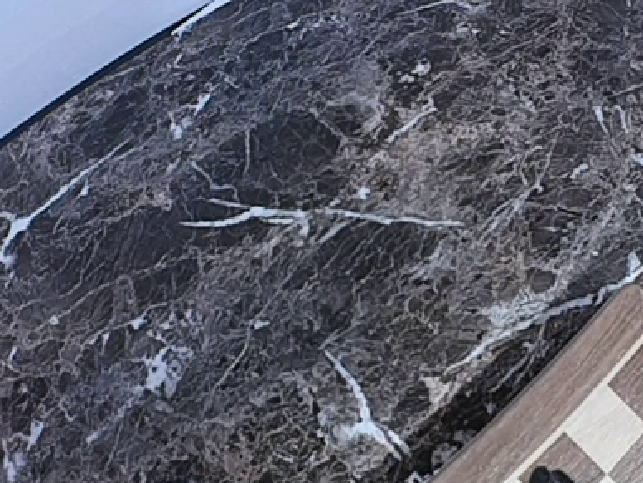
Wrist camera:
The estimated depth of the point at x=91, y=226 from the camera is 36.1 cm.
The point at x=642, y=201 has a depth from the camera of 31.3 cm.
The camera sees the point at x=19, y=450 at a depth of 29.7 cm.
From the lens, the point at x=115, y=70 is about 42.6 cm away.
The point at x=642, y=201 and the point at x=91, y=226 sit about 35.5 cm from each other.
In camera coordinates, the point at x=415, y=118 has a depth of 36.3 cm.
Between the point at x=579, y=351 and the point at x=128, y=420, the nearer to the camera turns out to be the point at x=579, y=351.
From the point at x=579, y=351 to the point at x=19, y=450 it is 31.7 cm.
